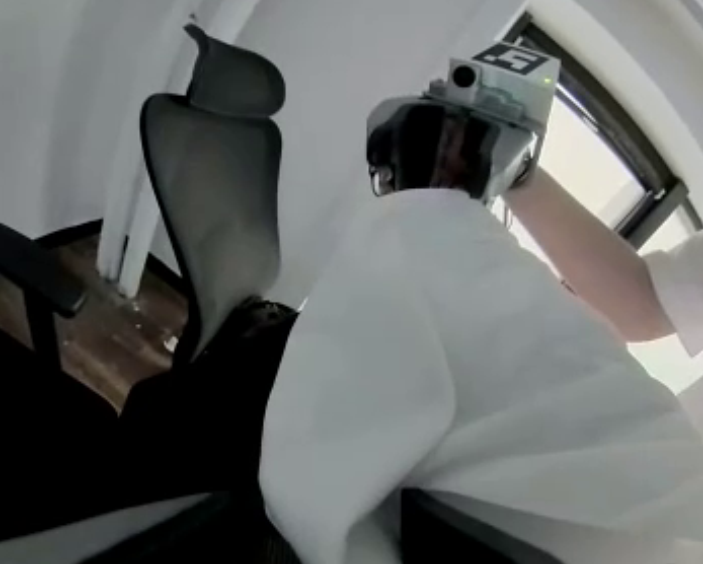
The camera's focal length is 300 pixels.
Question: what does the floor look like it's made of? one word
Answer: wood

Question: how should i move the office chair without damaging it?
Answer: hold it by the frame or armrests and move it slowly, rather than pulling on the headrest.

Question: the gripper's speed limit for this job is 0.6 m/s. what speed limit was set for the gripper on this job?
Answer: the gripper's speed limit is 0.6 m/s.

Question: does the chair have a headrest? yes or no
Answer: yes, it has one

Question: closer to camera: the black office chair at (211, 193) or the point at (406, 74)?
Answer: the black office chair at (211, 193)

